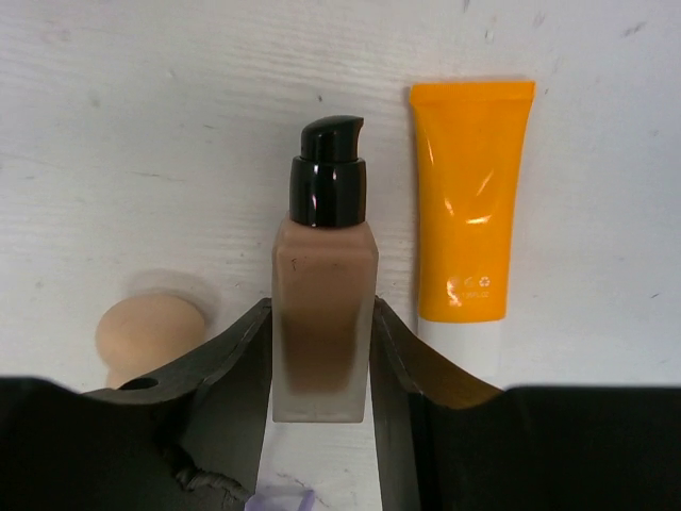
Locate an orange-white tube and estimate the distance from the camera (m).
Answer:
[471, 213], 0.153 m

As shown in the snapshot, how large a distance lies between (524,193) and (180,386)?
150 millimetres

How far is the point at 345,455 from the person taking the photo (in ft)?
0.682

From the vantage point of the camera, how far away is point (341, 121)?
0.120 m

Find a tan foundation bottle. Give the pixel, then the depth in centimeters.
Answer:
(322, 330), 13.0 centimeters

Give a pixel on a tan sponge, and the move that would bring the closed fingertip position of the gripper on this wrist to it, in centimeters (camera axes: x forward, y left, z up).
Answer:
[149,332], offset (-0.1, 6.2, -0.9)

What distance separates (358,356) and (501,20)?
0.425 ft

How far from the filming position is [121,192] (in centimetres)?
16.2

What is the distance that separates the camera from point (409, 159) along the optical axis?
163 millimetres

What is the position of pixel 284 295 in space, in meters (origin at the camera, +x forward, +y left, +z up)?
(0.125, 0.017, -0.010)

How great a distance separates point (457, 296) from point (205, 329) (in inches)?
4.23

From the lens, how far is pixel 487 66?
154mm

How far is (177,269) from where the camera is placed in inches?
6.80

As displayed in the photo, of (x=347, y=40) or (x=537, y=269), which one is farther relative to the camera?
(x=537, y=269)

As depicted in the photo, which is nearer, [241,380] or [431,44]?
[241,380]

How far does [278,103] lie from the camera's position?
0.507 feet

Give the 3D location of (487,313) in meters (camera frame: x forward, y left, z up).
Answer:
(0.163, -0.058, -0.020)

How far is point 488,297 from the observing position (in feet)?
0.530

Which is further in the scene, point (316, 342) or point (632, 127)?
point (632, 127)

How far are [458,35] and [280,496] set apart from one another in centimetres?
22.6
